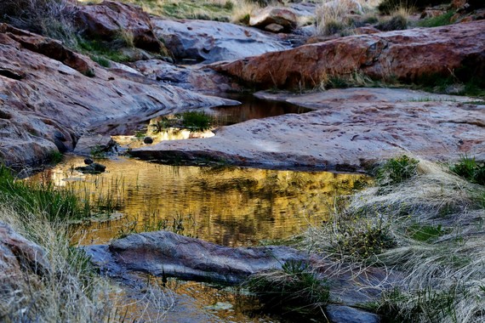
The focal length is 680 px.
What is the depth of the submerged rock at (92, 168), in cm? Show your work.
Edge pixels: (74, 167), (106, 168)
Physical size ≈ 37.8 cm
Apparent size = √((106 − 74)² + (168 − 167)²) = 32 px
Distance = focal length × physical size ÷ apparent size = 680 × 37.8 ÷ 32 = 803.2 cm
